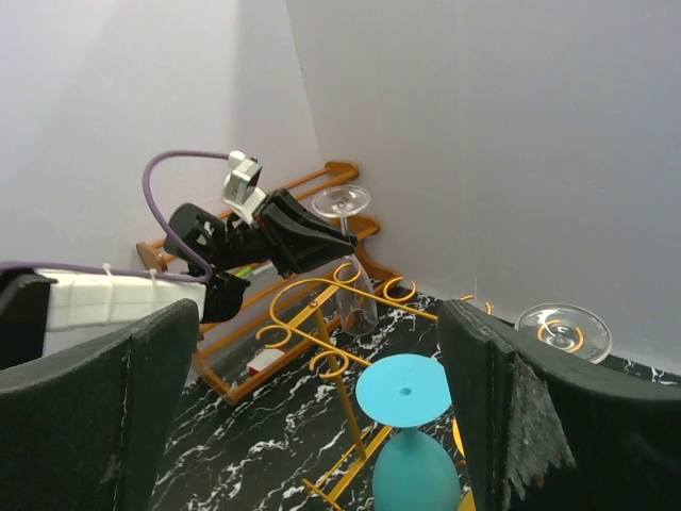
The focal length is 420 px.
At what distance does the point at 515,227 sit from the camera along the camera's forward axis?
77.5 centimetres

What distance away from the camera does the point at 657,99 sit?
55.2 centimetres

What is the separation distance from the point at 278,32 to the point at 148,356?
2.993 ft

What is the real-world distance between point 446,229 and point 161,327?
32.17 inches

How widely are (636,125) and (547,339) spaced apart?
432mm

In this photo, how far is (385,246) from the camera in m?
1.03

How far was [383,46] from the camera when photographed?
78.1 cm

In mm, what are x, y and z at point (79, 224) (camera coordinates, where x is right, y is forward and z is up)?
(-441, 697, 59)

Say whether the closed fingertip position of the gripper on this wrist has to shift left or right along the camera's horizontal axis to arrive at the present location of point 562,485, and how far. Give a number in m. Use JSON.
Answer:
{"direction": "right", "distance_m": 0.048}

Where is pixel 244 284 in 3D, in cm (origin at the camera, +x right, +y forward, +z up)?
(-13.3, 57.2, -3.5)

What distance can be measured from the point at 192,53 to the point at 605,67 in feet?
2.21

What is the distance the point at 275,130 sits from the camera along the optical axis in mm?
920

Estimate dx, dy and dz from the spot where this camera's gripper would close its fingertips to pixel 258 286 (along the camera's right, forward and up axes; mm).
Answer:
(-173, 760, -43)

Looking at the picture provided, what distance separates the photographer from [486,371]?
106 mm

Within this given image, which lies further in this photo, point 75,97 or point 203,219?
point 75,97

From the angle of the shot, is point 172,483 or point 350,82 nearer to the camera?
point 172,483

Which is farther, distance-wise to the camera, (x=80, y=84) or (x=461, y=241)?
(x=461, y=241)

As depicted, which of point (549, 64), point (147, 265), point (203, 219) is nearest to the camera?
point (203, 219)

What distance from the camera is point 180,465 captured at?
0.69 metres

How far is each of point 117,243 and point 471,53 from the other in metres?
0.69

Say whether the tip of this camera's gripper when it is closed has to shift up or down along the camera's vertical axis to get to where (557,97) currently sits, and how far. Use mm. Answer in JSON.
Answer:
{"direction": "up", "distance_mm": 263}

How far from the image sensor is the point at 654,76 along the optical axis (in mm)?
543

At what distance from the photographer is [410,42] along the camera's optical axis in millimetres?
744

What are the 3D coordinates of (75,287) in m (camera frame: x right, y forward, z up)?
(-0.263, 0.410, -0.028)

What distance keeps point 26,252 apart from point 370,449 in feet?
2.02

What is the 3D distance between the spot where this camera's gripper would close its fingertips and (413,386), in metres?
0.20

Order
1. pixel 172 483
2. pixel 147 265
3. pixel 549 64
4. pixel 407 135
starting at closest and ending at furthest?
pixel 549 64, pixel 172 483, pixel 147 265, pixel 407 135
